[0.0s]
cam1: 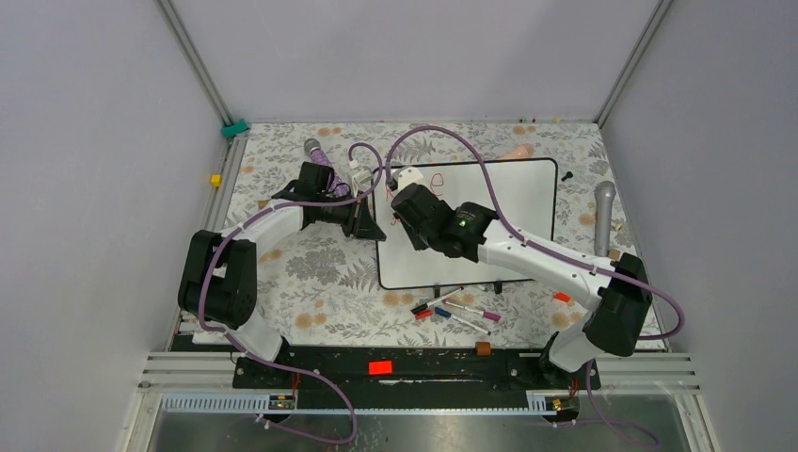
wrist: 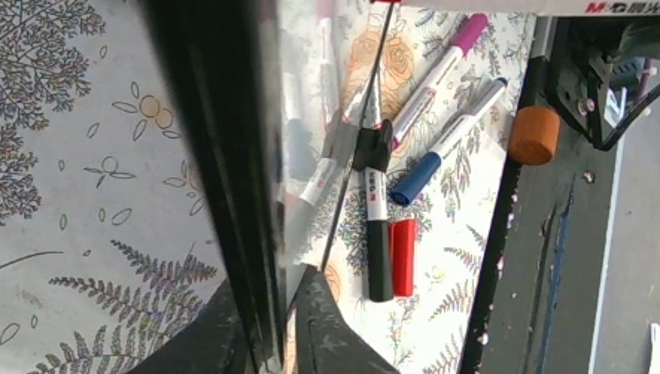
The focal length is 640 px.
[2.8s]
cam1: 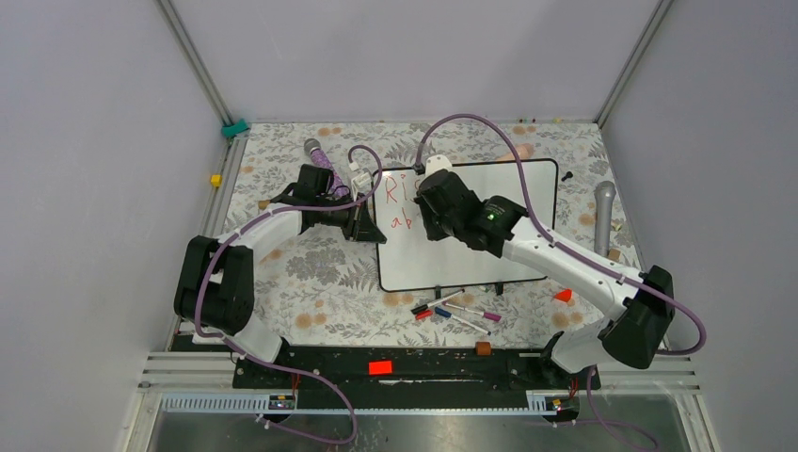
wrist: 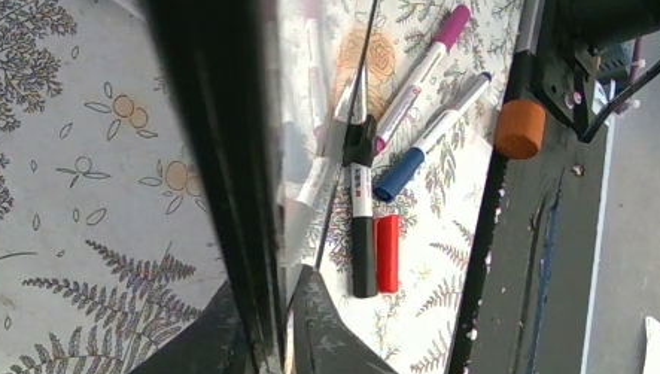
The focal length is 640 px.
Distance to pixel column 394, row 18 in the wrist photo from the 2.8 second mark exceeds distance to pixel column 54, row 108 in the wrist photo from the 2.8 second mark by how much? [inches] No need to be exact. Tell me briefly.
Depth difference is 6 inches.
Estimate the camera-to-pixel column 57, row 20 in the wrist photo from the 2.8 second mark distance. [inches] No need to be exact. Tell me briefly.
It's roughly 10 inches from the lens.
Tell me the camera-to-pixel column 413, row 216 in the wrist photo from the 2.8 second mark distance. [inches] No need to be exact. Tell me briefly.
I'd say 15 inches.
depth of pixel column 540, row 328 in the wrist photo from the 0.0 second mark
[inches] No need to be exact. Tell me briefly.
17 inches from the camera.
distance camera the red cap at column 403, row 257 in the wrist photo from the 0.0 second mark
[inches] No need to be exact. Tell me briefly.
It's 13 inches away.
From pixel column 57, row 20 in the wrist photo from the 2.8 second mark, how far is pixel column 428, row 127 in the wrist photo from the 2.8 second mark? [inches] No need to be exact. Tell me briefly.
Roughly 9 inches in a straight line.
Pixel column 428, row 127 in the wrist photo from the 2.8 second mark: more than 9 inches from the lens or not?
Yes
